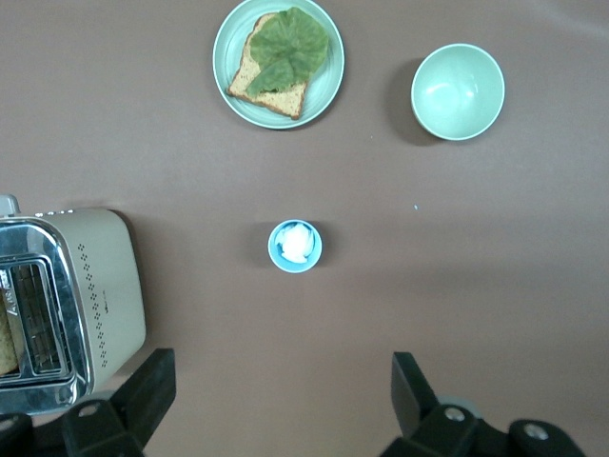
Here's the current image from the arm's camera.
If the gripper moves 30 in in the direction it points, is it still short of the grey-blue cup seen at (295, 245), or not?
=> no
